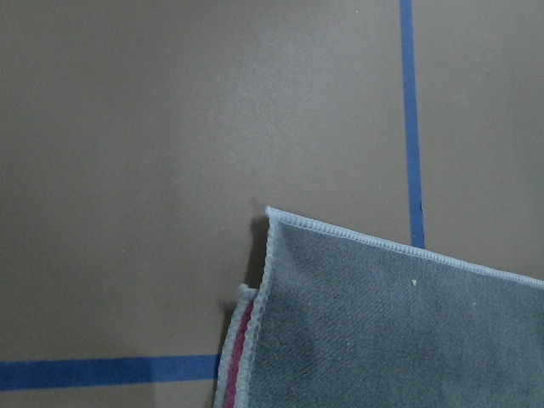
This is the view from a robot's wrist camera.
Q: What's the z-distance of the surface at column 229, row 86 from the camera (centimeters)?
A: 19.5
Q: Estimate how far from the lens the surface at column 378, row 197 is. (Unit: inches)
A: 8.7
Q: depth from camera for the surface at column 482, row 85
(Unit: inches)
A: 10.8
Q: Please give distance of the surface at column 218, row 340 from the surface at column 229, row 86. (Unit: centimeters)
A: 12.0
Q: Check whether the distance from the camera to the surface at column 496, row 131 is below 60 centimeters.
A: yes
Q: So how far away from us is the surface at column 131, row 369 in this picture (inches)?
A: 6.2
